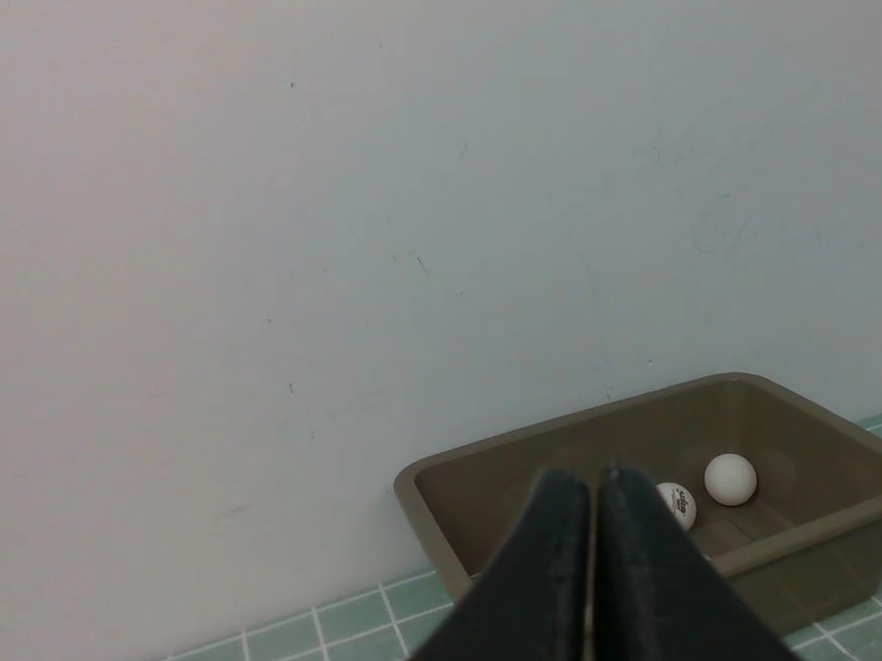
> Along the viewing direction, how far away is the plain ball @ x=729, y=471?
About 717 millimetres
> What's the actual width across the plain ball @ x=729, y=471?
About 40 millimetres
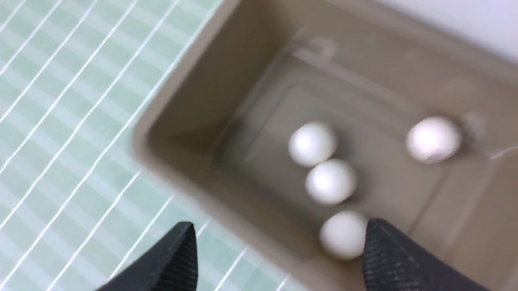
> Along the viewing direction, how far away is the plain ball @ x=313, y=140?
About 334 millimetres
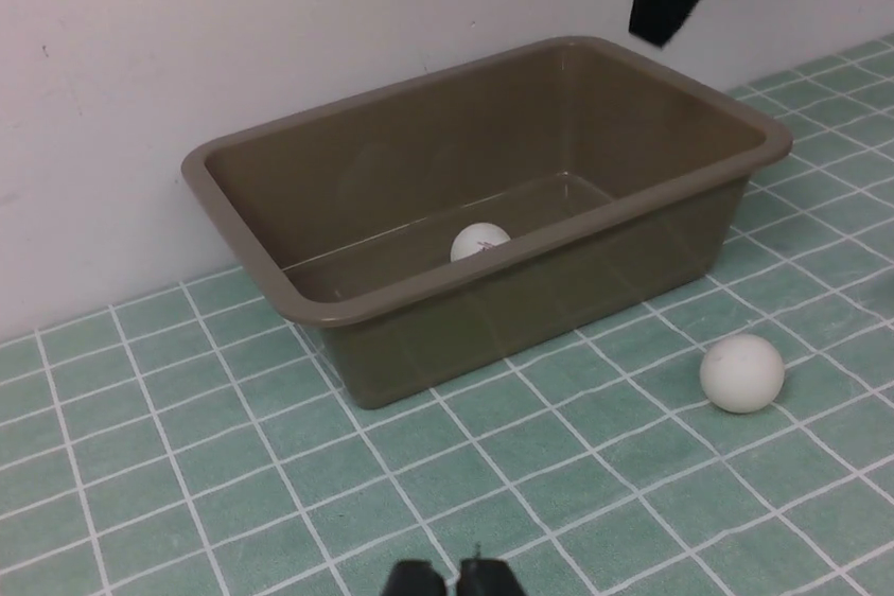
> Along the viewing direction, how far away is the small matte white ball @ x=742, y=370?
About 475 millimetres
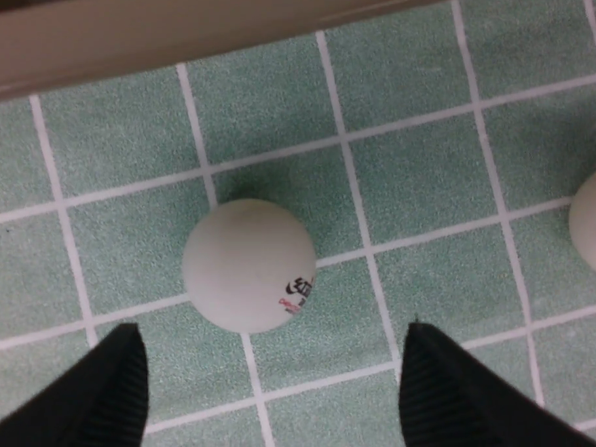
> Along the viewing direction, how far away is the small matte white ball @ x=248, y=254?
About 163 millimetres
